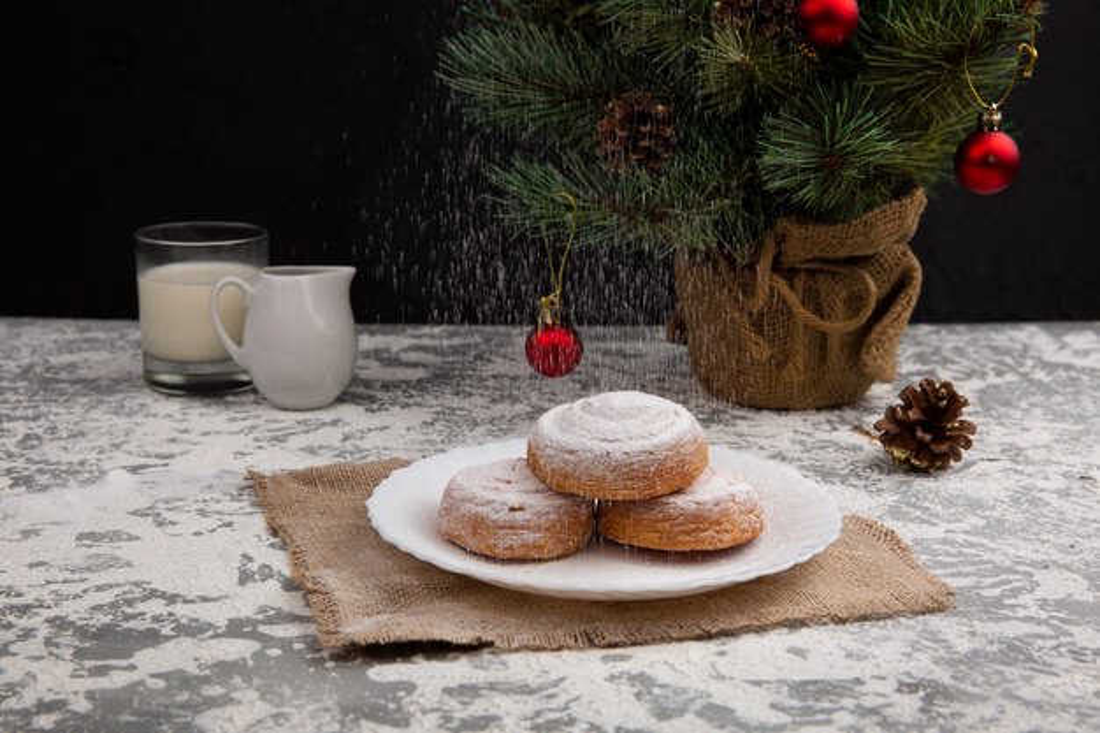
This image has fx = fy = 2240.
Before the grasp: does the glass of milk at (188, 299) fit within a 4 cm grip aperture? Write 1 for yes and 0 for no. 0
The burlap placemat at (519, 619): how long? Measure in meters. 0.317 m.
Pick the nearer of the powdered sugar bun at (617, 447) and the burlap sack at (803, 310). The powdered sugar bun is closer to the camera.
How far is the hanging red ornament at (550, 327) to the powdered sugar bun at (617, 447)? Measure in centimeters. Straight line: 32.5 cm.
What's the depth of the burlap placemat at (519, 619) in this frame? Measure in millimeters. Approximately 1058 mm.
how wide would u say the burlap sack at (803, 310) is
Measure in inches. Looks like 6.0 in.
